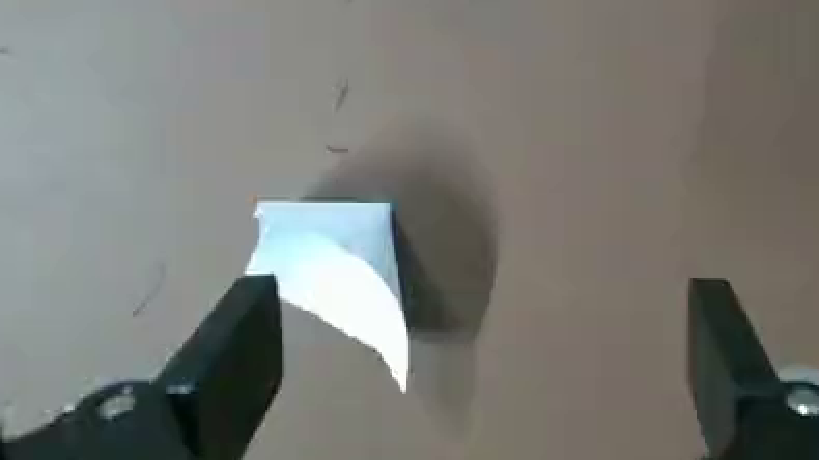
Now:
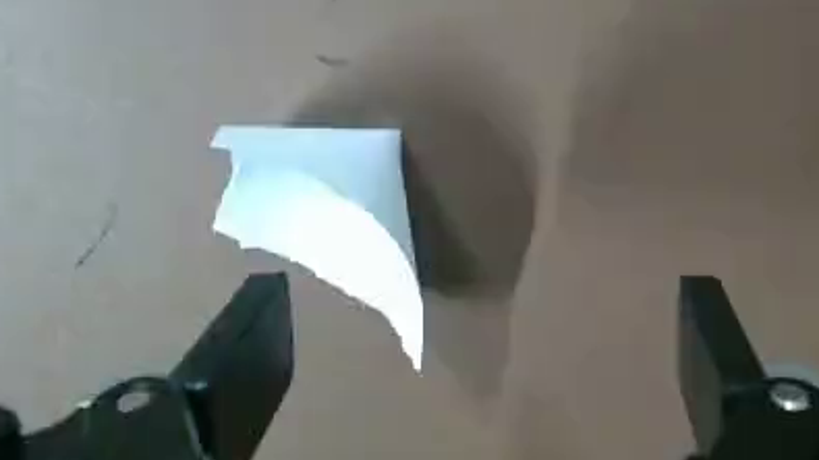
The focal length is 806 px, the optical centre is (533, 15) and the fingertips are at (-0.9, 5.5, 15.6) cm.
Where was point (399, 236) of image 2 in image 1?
[392, 287]
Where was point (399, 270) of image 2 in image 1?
[390, 313]
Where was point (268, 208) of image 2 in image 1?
[292, 261]
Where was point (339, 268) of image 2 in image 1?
[342, 314]
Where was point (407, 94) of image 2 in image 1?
[396, 176]
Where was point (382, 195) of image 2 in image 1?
[379, 253]
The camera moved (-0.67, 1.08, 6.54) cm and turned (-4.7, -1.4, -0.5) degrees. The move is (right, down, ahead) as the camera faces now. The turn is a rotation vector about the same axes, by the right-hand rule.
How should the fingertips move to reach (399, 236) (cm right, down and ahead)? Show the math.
Match in image 1: (392, 287)
Lens distortion: small
Corrected for the turn = (392, 287) rotated by (4.7, 1.4, 0.5) degrees = (413, 213)
Parallax in y = 213 − 236 = -23 px
Pixels from centre = 213 − 15 = 198 px
Depth = (focal length × move down − pixels from centre × move ahead) ÷ parallax = (806 × 1.08 − 198 × 6.54) ÷ (-23) = (870.48 − 1294.92) ÷ (-23) = -424.44 ÷ (-23) = 18.5 cm
Right of the camera = (x − centre x) × depth ÷ focal length = (399 − 533) × 18.5 ÷ 806 = -3.1 cm
Down from the camera = (y − centre y) × depth ÷ focal length = (236 − 15) × 18.5 ÷ 806 = 5.1 cm
From the fingertips = (right, down, depth) − fingertips = (-3.1, 5.1, 18.5) − (-0.9, 5.5, 15.6) = (-2.2, -0.4, 2.9) cm
Between the fingers? no
